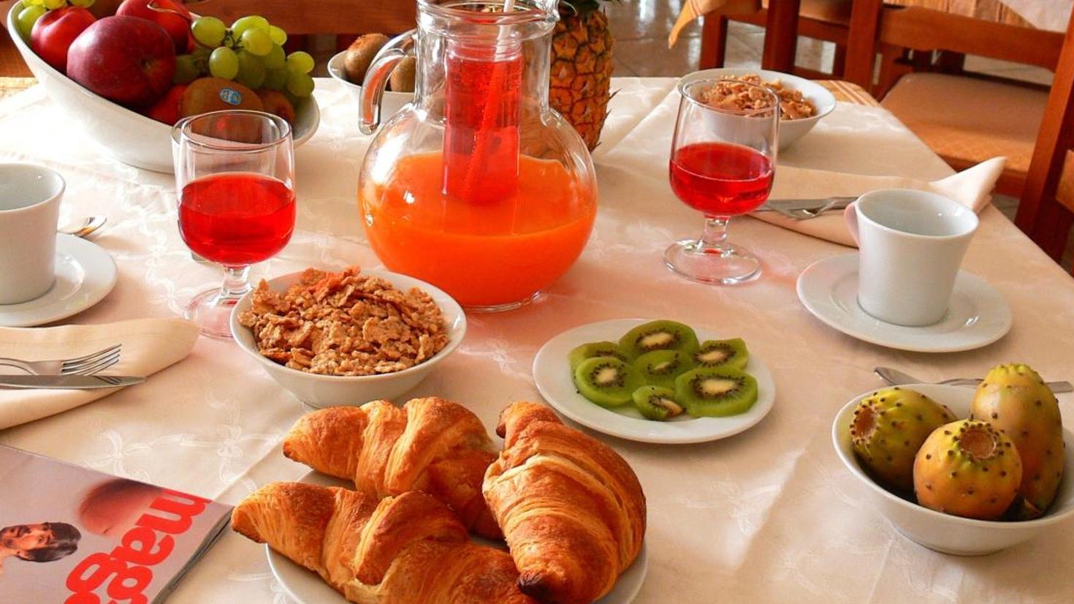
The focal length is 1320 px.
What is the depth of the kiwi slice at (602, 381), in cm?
88.5
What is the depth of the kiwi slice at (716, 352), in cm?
91.8
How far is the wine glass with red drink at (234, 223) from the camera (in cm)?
96.9
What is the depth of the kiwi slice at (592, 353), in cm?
91.5
